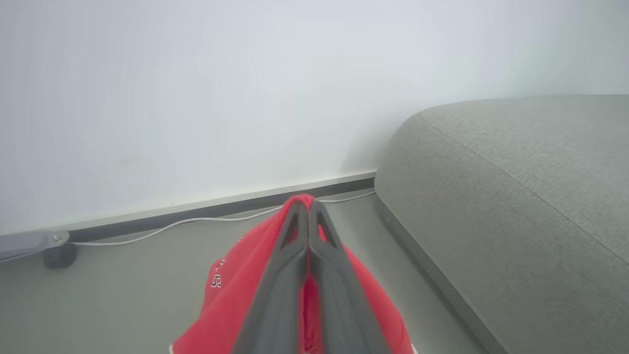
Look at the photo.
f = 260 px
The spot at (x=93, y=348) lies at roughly 0.444 m from the camera.
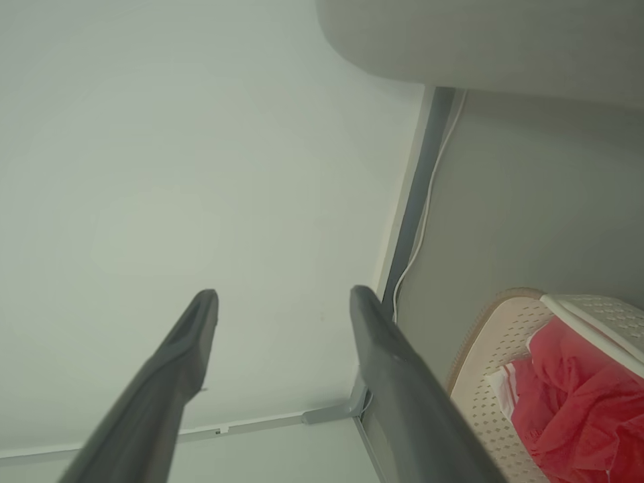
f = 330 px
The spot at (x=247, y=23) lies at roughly 0.554 m from the camera.
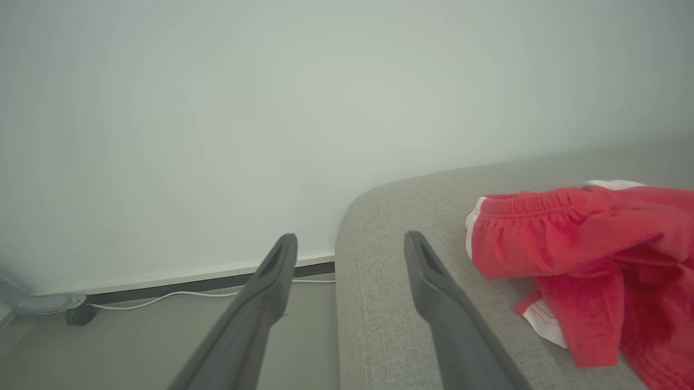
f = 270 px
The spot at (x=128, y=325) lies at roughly 0.708 m from the camera.
